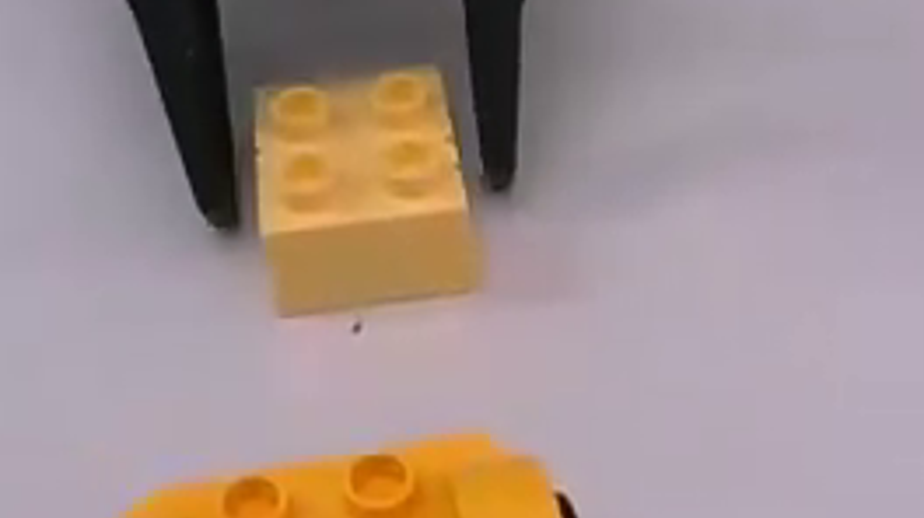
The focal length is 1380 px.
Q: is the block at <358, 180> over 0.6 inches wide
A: yes
